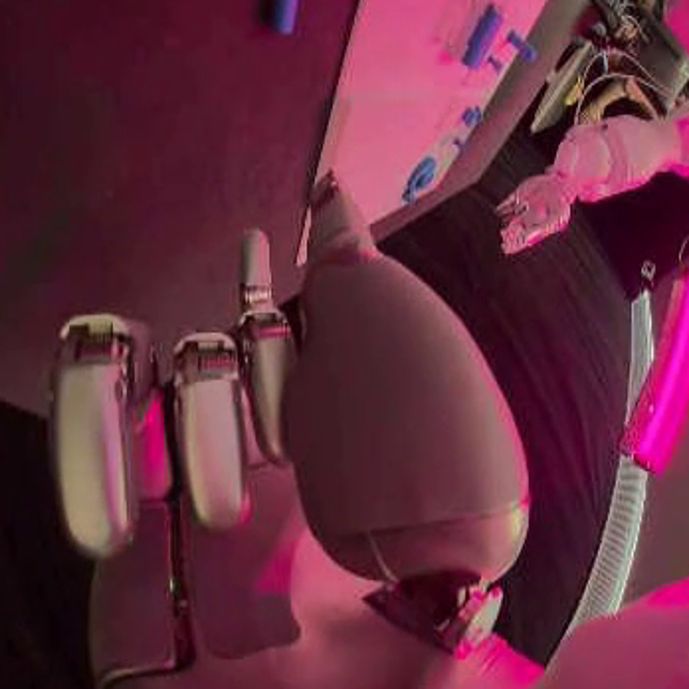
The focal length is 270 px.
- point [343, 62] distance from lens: 6 in
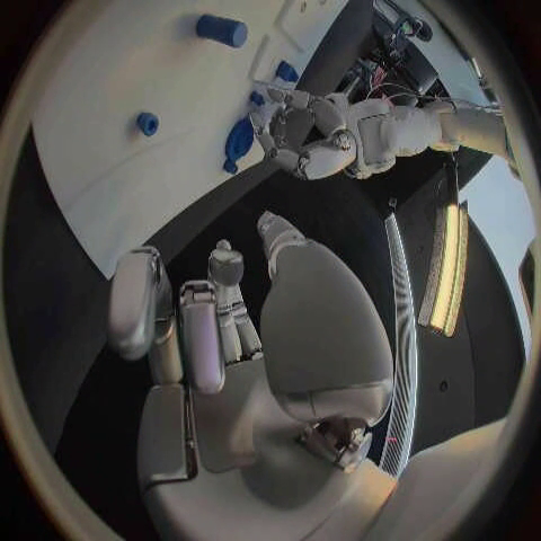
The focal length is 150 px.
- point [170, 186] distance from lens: 6 in
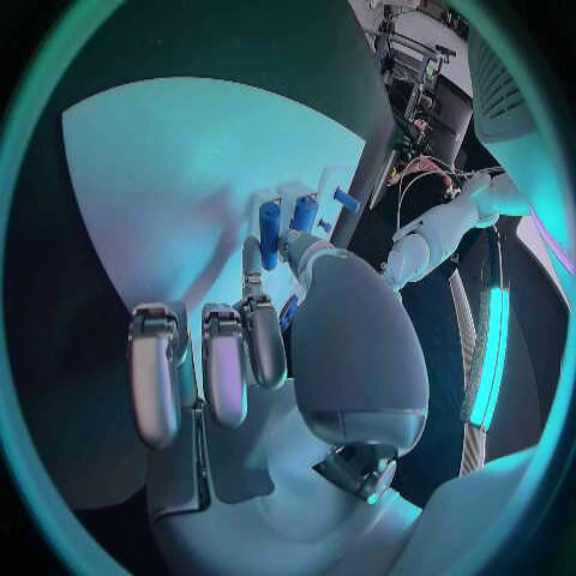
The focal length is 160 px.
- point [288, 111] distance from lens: 4 in
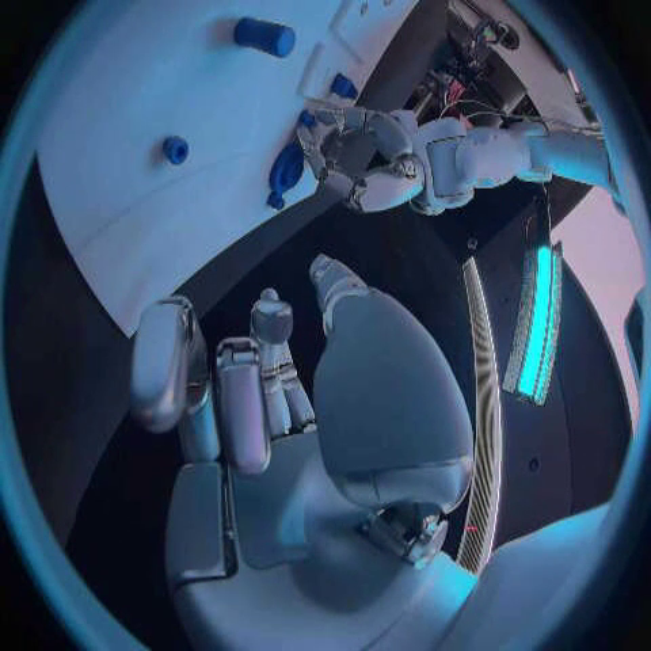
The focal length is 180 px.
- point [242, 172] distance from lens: 6 in
